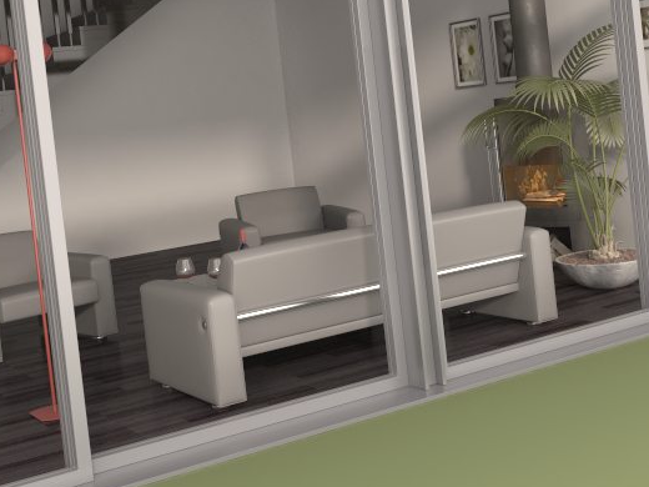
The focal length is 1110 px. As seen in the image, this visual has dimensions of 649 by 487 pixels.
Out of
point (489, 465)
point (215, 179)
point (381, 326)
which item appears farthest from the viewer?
point (215, 179)

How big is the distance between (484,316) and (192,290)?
2050 mm

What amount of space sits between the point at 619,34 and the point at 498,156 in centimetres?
305

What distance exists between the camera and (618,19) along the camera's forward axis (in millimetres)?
5808

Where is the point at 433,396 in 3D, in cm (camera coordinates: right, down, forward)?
(48, 67, 496)

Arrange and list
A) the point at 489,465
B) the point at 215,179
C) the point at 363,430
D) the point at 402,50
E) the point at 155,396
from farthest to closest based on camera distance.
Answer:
the point at 215,179 > the point at 155,396 > the point at 402,50 > the point at 363,430 > the point at 489,465

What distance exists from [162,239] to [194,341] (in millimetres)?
6554

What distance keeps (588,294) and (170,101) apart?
6019mm

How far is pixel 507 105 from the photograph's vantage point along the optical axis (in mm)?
7037

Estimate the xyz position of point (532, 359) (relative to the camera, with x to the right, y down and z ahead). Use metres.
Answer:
(1.00, 0.55, 5.40)

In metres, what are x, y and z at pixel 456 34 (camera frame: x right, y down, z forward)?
(1.15, -1.83, 9.56)

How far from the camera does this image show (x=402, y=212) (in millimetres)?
4990

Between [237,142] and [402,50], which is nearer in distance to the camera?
[402,50]

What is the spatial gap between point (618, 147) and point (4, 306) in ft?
14.8

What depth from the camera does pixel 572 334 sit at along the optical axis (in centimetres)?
558

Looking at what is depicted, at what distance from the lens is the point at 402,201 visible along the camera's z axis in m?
4.97

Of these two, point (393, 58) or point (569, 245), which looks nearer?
point (393, 58)

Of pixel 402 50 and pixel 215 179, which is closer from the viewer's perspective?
pixel 402 50

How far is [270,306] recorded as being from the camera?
5295mm

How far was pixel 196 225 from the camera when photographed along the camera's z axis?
11858mm

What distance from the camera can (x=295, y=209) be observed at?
859 cm

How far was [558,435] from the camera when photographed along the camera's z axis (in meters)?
4.31

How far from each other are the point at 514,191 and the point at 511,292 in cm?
243
